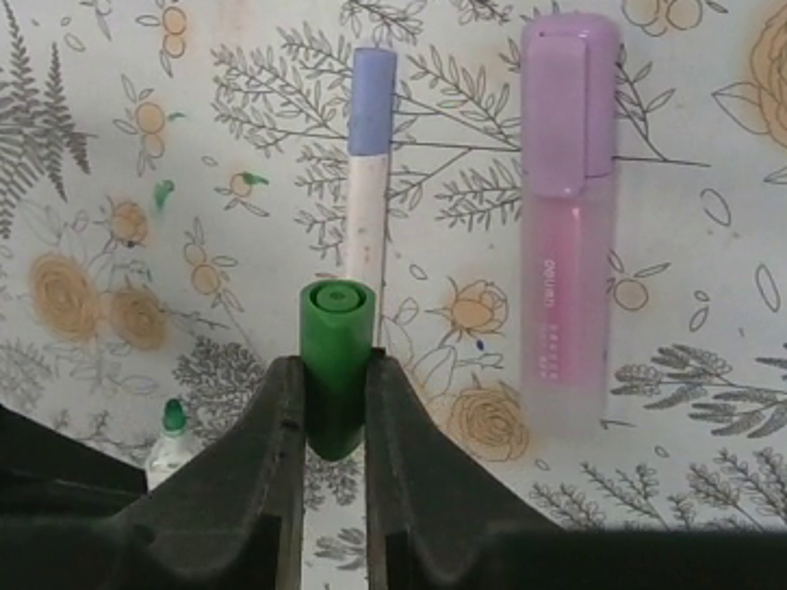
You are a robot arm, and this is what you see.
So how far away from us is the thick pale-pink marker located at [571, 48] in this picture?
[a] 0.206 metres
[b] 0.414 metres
a
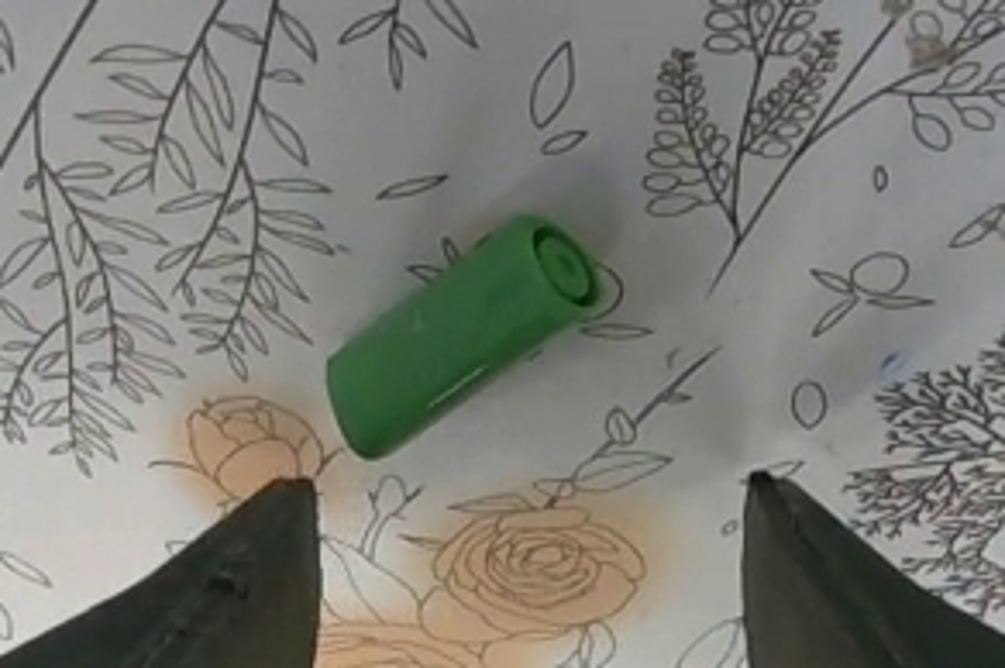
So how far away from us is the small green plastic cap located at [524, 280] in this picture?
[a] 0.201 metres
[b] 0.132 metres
b
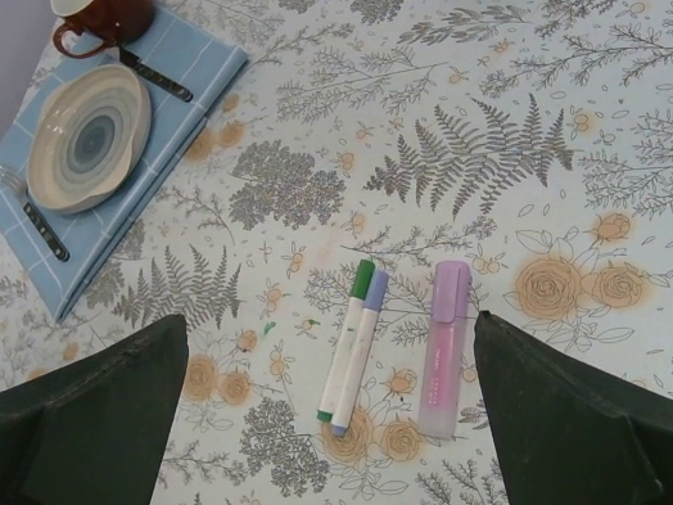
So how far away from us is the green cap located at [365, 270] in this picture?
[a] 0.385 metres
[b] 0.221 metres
a
